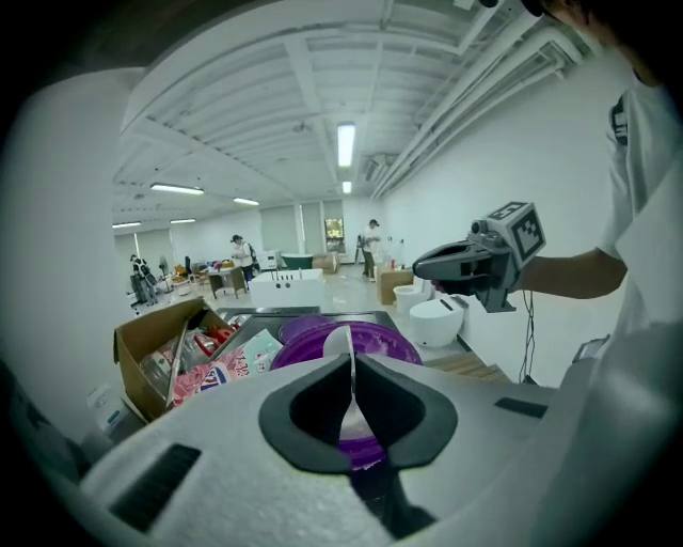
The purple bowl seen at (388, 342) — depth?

The image puts the purple bowl seen at (388, 342) at a depth of 21 cm.

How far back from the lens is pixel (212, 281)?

Seen from the camera, pixel (212, 281) lies at a depth of 362 cm.

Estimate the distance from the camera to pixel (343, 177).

The camera is separated from pixel (343, 177) by 367 cm.

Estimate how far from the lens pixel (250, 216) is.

The camera sees pixel (250, 216) at a depth of 458 cm.

